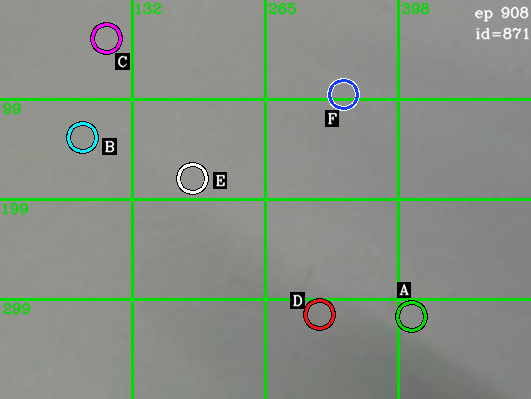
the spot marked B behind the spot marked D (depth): 0.03 metres
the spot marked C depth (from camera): 0.21 metres
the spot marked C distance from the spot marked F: 0.08 metres
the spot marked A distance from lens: 0.15 metres
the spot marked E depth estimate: 0.17 metres
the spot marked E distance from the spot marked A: 0.06 metres
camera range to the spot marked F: 0.18 metres
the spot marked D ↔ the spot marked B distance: 0.08 metres
